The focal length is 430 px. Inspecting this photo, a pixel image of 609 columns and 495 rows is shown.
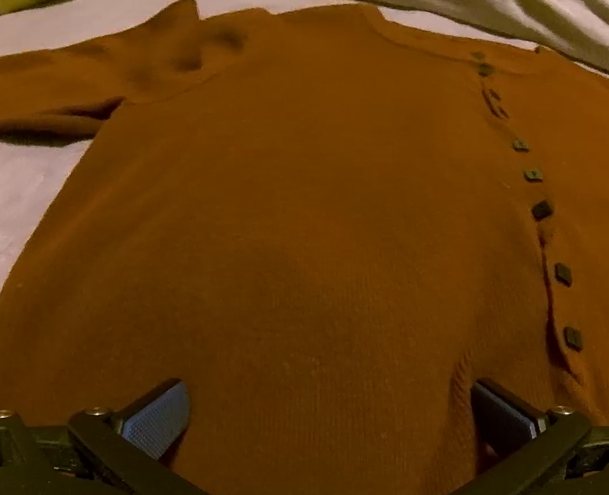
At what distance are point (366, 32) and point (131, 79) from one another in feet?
0.66

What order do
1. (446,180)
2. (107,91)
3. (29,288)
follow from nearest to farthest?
(29,288) < (446,180) < (107,91)

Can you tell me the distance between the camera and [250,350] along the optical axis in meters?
0.14

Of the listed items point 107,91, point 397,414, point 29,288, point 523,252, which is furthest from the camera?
point 107,91

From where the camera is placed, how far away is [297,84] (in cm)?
26.4

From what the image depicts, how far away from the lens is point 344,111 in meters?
0.24

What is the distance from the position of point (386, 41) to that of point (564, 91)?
0.525 feet

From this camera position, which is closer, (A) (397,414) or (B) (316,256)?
(A) (397,414)

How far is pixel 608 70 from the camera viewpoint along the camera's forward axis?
1.282 ft

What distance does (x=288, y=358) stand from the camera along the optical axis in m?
0.14

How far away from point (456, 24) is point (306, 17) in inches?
6.78

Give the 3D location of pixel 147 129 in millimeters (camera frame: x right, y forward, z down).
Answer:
(-86, 219, -65)

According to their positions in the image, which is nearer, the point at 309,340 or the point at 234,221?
the point at 309,340

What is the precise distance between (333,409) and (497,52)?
1.169 feet

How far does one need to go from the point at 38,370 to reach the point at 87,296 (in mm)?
35

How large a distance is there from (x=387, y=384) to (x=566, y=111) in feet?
0.90

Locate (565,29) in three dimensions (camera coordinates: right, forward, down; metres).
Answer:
(0.286, 0.374, -0.252)

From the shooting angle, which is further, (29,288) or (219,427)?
(29,288)

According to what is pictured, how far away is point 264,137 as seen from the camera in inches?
8.73

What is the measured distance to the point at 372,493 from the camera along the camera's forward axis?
0.11 meters

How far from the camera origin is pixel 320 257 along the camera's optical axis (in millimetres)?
169

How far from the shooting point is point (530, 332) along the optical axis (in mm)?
146

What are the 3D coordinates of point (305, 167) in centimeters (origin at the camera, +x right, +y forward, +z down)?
(0.0, 20.6, -3.9)
